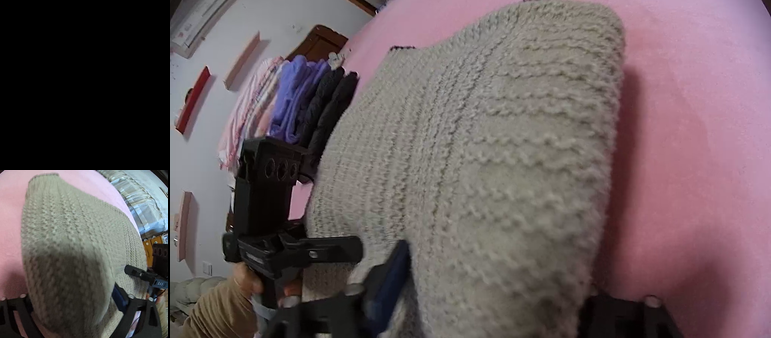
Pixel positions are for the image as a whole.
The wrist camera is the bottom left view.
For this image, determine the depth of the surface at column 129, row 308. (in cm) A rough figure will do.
5cm, roughly.
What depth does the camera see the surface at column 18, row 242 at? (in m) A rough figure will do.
Somewhere near 0.07m.
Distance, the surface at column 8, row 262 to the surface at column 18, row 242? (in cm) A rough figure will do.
Estimated: 3cm.
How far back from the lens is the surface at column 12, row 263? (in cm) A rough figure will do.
Somewhere near 7cm.
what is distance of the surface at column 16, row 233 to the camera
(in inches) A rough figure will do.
About 3in from the camera.
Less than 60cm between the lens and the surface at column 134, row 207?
No.
